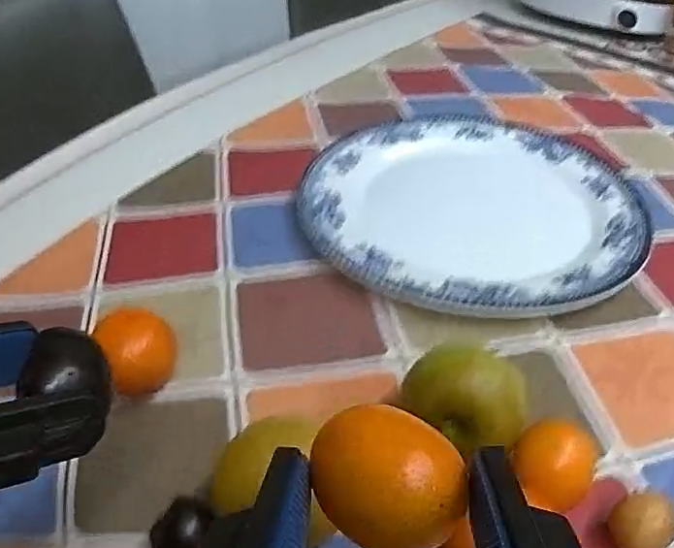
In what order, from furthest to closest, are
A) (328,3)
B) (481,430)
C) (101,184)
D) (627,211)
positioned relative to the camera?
(328,3)
(101,184)
(627,211)
(481,430)

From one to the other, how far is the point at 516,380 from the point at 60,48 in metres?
0.798

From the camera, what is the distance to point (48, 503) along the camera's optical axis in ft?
0.690

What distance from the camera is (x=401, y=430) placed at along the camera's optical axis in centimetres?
11.7

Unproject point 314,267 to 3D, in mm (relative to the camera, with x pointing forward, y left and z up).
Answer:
(324, 12, 4)

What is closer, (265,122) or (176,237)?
(176,237)

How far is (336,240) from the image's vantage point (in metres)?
0.323

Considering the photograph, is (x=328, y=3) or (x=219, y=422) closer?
(x=219, y=422)

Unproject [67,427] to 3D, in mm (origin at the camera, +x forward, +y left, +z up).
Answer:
(125, 63, -34)

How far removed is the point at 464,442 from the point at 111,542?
13.8 centimetres

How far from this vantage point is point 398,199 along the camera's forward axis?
1.212 ft

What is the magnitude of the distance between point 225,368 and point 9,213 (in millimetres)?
236

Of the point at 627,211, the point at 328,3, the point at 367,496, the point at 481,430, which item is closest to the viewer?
the point at 367,496

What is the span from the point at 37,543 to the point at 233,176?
27.2cm

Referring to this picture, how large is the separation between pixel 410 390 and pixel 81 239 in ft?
0.787

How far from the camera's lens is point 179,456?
0.231 metres

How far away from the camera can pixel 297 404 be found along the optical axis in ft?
0.824

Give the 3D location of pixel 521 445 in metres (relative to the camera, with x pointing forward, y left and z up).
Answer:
(0.199, -0.065, -0.061)

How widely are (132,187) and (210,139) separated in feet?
0.272

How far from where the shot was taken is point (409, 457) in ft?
0.366

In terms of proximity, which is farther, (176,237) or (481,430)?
(176,237)

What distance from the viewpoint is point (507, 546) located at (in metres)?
0.083

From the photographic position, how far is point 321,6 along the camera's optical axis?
86.8 cm
